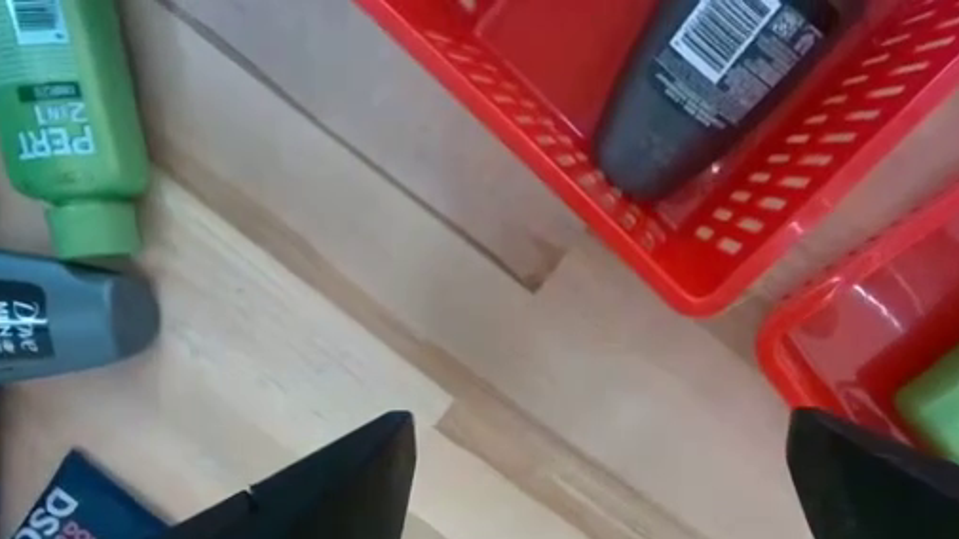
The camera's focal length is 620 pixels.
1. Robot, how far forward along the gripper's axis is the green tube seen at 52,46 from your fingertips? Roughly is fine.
approximately 9cm
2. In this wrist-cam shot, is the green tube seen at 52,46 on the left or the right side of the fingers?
left
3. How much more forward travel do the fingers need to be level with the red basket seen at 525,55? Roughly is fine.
approximately 10cm
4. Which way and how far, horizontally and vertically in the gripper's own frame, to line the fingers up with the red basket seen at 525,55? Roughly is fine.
left 2cm and up 7cm
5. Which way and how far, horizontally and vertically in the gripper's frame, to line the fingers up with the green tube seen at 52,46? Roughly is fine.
left 15cm and up 7cm
